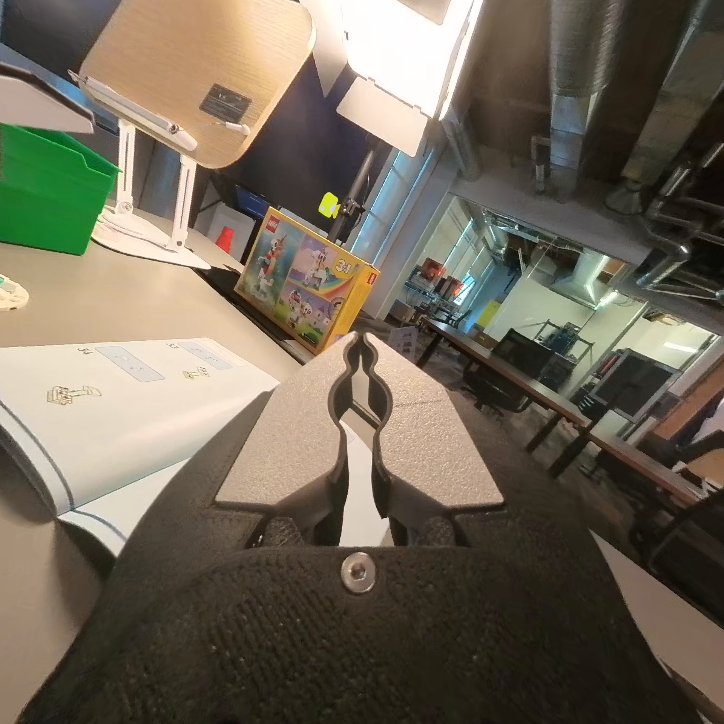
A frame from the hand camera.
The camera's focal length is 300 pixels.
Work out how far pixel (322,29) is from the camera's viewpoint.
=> The camera is 18.2 in from pixel (322,29).
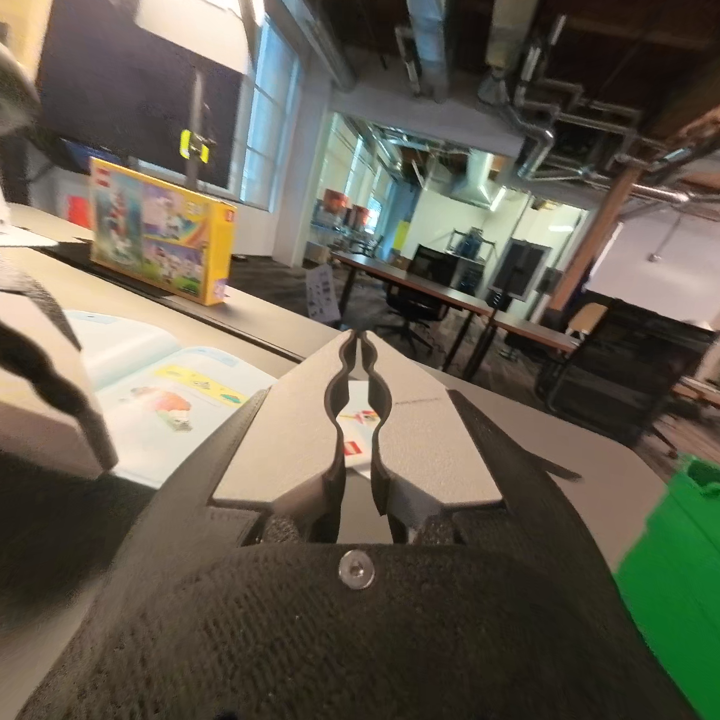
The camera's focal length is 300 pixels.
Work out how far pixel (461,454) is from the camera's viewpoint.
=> The camera is 2.9 in from pixel (461,454).
